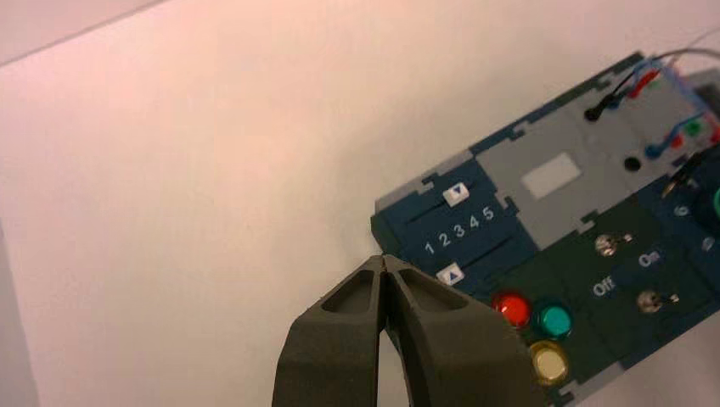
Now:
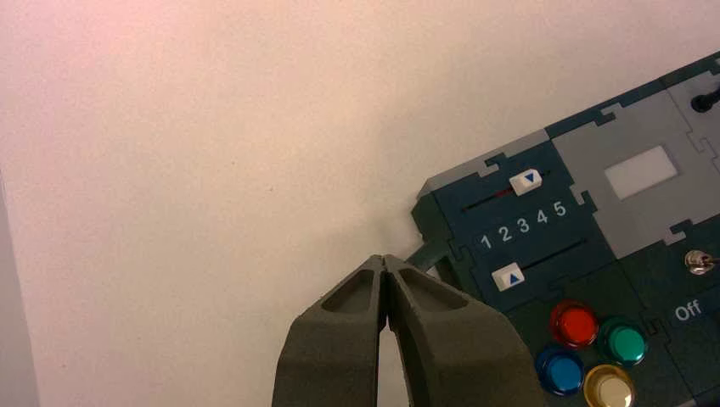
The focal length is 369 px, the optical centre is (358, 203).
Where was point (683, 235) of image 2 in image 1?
[592, 223]
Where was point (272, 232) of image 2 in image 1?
[251, 265]
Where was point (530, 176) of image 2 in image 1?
[457, 189]
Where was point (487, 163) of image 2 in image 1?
[424, 182]
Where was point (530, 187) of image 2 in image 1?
[458, 199]
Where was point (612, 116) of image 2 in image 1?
[522, 132]
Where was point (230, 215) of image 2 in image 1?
[212, 254]
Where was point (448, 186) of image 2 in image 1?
[393, 205]
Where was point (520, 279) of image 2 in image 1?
[459, 276]
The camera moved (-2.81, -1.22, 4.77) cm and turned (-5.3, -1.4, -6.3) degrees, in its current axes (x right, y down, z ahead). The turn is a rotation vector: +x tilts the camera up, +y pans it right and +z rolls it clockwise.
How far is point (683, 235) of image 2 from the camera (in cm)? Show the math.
Same point in image 1: (592, 223)
Lens distortion: small
With the camera's turn undone = (592, 223) rotated by (5.3, 1.4, 6.3) degrees = (602, 215)
Disparity in x = 602 − 683 = -81 px
Pixels from centre = 602 − 358 = 244 px
Depth = (focal length × move right − pixels from centre × move ahead) / disparity = (369 × (-2.81) − 244 × 4.77) / (-81) = (-1036.89 − 1163.88) / (-81) = -2200.77 / (-81) = 27.2 cm
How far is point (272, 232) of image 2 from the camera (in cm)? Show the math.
Same point in image 1: (251, 265)
Lens distortion: small
With the camera's turn undone = (251, 265) rotated by (5.3, 1.4, 6.3) degrees = (257, 219)
Disparity in x = 257 − 272 = -15 px
Pixels from centre = 257 − 358 = -101 px
Depth = (focal length × move right − pixels from centre × move ahead) / disparity = (369 × (-2.81) − (-101) × 4.77) / (-15) = (-1036.89 − (-481.77)) / (-15) = -555.12 / (-15) = 37.0 cm
